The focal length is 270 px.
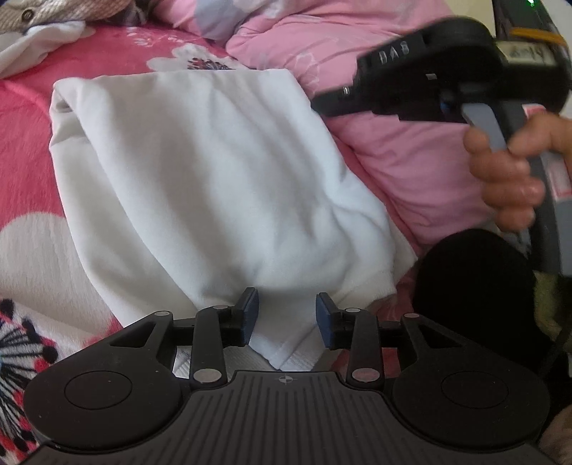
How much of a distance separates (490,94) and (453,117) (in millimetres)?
43

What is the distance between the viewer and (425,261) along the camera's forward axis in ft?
0.947

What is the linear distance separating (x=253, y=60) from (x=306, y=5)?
145mm

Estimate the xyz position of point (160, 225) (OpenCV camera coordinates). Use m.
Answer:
(-0.070, -0.005, 0.135)

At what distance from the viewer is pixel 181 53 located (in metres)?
0.351

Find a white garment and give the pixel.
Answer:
(215, 172)

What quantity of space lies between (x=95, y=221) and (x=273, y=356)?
5.14 inches

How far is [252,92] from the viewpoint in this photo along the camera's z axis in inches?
9.78

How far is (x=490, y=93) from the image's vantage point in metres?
0.104

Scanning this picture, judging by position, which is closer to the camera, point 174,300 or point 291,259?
point 174,300

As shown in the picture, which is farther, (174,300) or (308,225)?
(308,225)

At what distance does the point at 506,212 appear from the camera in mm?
130

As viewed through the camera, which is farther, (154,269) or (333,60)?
(333,60)

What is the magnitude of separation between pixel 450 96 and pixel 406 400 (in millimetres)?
161

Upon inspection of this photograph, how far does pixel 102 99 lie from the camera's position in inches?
5.50

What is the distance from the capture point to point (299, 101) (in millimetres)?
267

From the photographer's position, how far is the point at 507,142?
11.3cm

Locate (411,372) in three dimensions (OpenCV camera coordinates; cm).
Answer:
(3.3, 3.7, 5.9)
